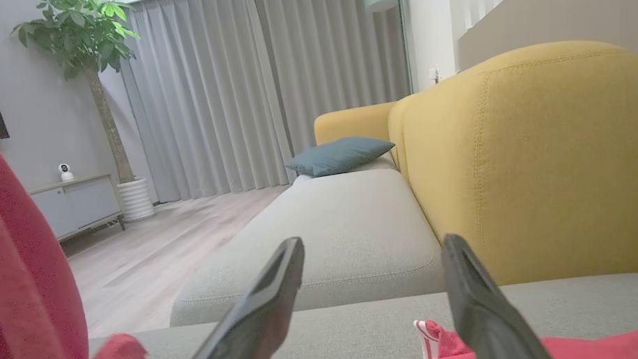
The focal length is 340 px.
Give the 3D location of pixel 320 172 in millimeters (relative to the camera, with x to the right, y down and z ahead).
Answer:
(10, -30, 1706)

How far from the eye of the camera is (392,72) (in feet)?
11.92

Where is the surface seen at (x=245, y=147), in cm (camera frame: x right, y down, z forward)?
(-78.4, -34.2, 398.4)

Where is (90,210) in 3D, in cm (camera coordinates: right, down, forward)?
(-173.2, 24.8, 284.9)

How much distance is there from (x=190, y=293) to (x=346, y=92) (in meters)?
3.31

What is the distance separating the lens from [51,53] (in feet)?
10.56

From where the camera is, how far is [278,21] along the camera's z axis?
3729mm

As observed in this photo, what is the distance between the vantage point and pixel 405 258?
62.4 centimetres

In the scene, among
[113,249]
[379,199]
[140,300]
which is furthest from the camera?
[113,249]

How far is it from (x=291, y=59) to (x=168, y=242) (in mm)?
2257

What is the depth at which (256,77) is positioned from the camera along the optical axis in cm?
383.9

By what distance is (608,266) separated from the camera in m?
0.47

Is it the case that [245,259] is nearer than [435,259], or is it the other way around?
[435,259]

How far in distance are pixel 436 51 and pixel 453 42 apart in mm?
450

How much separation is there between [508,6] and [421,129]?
48.7 cm

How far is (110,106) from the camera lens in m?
3.62

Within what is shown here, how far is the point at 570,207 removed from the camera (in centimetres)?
46.2

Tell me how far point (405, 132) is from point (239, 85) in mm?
2819

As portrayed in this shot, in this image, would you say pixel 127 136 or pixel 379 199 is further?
pixel 127 136

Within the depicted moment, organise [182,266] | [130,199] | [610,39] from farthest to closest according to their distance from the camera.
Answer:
1. [130,199]
2. [182,266]
3. [610,39]

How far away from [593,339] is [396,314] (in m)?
0.20

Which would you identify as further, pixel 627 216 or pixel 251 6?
pixel 251 6

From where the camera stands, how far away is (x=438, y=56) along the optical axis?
207.6 centimetres
